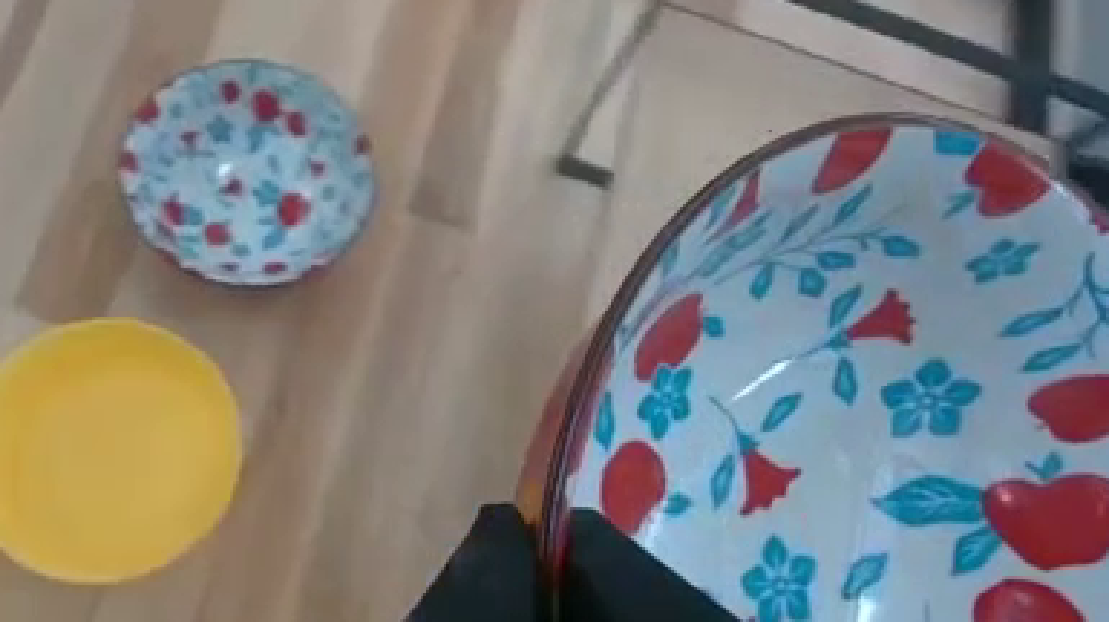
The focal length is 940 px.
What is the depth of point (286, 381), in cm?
48.2
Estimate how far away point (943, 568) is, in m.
0.164
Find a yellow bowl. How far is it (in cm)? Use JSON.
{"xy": [99, 433], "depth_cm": 45.4}
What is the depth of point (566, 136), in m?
0.546
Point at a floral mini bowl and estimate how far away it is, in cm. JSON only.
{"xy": [240, 168], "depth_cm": 49.6}
